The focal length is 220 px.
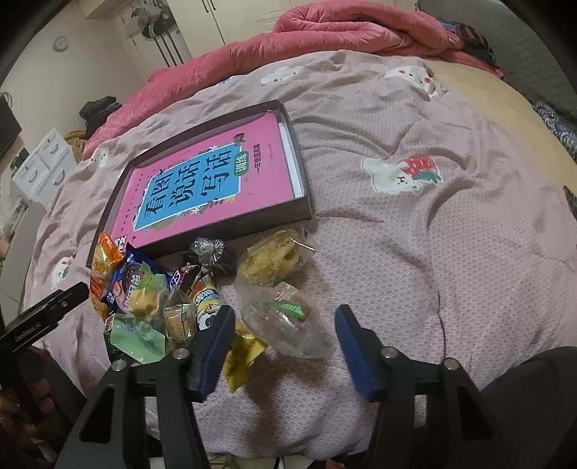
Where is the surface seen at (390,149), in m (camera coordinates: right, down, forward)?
(0.131, -0.129, 0.235)

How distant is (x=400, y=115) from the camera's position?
0.774 feet

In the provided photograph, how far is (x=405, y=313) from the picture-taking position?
13.9 centimetres

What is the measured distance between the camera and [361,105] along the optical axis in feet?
0.848

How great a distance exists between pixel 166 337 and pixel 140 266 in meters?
0.076

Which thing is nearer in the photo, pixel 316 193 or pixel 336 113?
pixel 316 193

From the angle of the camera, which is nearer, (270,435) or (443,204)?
(270,435)

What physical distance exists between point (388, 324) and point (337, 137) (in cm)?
22.3

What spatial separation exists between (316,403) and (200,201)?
0.238m

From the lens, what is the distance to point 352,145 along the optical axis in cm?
23.9

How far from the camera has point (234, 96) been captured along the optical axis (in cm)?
36.7

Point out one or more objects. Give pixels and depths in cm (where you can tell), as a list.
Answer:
- shallow box (303, 212): 19.0 cm
- pink book (202, 180): 26.7 cm
- clear-wrapped snack (289, 321)

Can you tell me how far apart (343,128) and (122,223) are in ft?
1.157

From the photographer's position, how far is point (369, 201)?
0.589 feet

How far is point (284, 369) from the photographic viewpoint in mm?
139

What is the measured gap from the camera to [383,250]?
6.38 inches

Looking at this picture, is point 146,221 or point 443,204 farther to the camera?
point 146,221

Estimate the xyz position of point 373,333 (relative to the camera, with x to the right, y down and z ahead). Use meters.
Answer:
(0.038, 0.035, 0.086)
